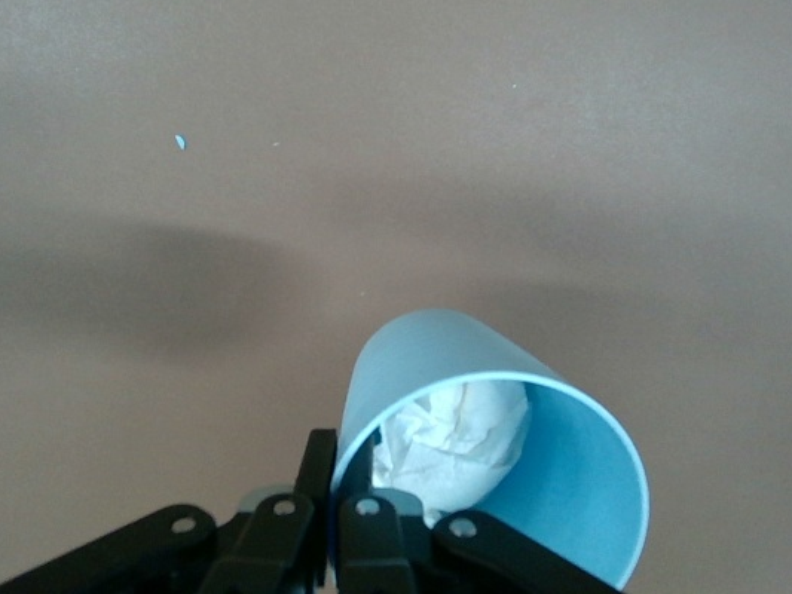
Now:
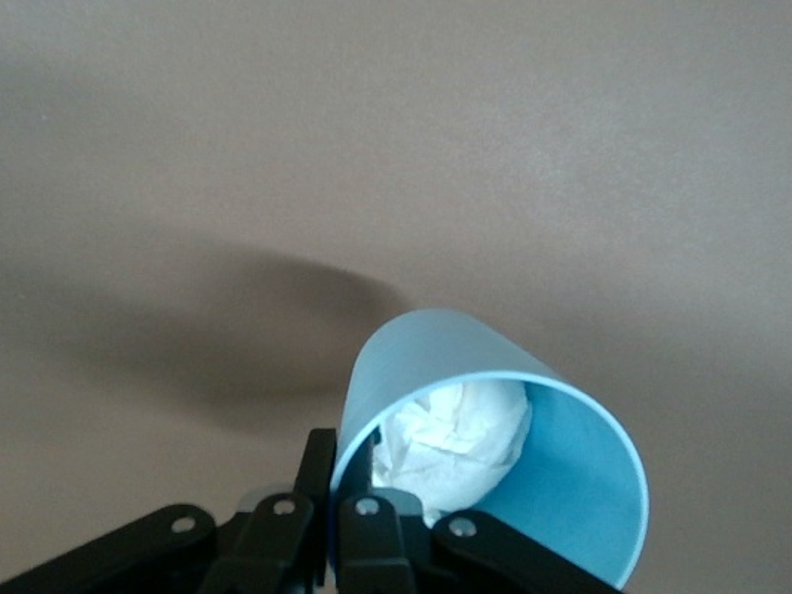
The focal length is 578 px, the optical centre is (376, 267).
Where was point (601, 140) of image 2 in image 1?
[704, 240]
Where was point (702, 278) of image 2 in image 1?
[781, 314]
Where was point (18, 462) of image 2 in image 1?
hidden
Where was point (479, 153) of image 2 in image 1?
[626, 264]
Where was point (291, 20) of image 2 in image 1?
[505, 208]
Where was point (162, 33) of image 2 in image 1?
[429, 231]
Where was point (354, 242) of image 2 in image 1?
[551, 332]
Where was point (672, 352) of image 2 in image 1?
[765, 365]
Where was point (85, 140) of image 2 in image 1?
[388, 302]
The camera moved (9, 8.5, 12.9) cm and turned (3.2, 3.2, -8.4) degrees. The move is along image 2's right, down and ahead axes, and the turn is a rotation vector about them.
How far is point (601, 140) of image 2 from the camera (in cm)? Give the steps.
Same point in image 1: (704, 240)
Lens distortion: small
With the camera's turn undone = (704, 240) rotated by (-3.2, -3.2, 8.4) degrees = (661, 317)
Parallax in y = 317 - 140 = 177 px
Pixels from centre = 317 - 267 = 50 px
Depth = (focal length * move down - pixels from centre * move ahead) / parallax = (578 * 8.5 - 50 * 12.9) / 177 = (4913 - 645) / 177 = 4268 / 177 = 24.1 cm
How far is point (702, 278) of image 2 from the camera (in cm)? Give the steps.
Same point in image 1: (781, 314)
Lens distortion: small
With the camera's turn undone = (781, 314) rotated by (-3.2, -3.2, 8.4) degrees = (725, 399)
Parallax in y = 399 - 278 = 121 px
Pixels from centre = 399 - 267 = 132 px
Depth = (focal length * move down - pixels from centre * move ahead) / parallax = (578 * 8.5 - 132 * 12.9) / 121 = (4913 - 1702.8) / 121 = 3210.2 / 121 = 26.5 cm
